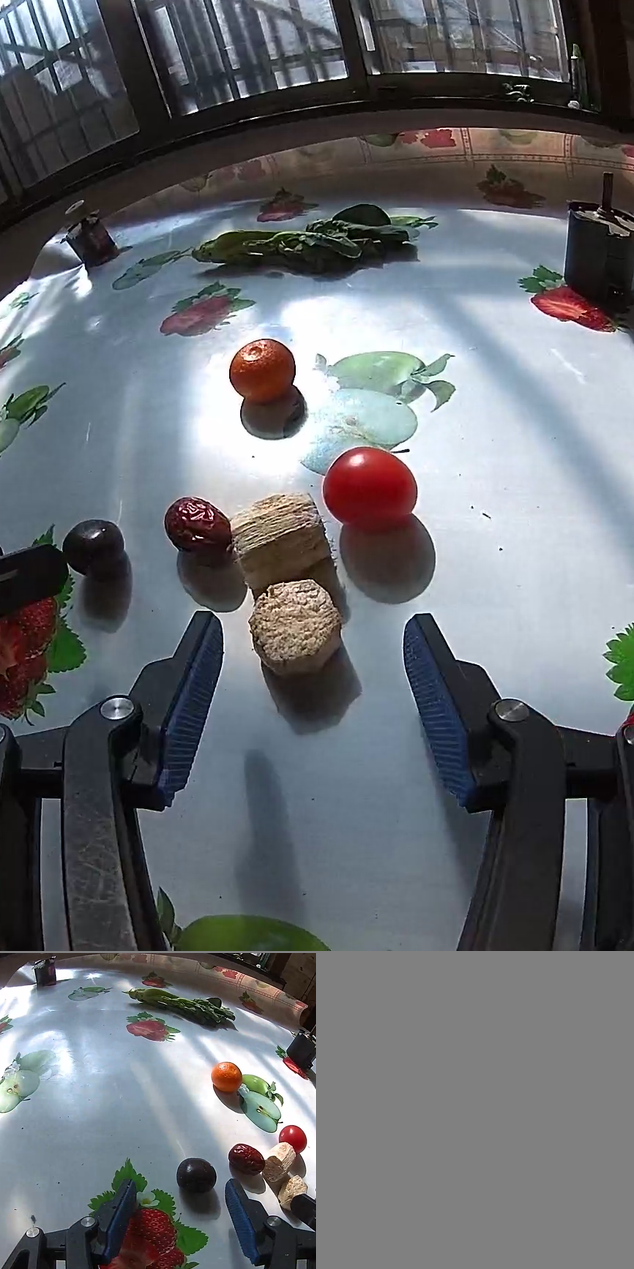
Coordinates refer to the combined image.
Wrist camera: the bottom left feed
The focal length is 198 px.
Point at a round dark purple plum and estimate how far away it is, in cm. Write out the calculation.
Position in the image: (196, 1174)
Endpoints: (176, 1175), (216, 1175)
Size in pixels = 216 − 176 = 40 px
Real size ≈ 2.7 cm
Depth = focal length × real size ÷ size in pixels = 198 × 2.7 ÷ 40 = 13.4 cm
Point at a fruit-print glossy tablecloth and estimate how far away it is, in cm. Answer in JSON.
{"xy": [92, 1113], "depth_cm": 15.2}
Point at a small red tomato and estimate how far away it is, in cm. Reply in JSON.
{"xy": [293, 1137], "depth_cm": 16.9}
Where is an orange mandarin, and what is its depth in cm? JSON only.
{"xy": [226, 1076], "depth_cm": 19.1}
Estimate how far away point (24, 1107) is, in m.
0.136
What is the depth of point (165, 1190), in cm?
13.5
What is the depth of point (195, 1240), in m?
0.121
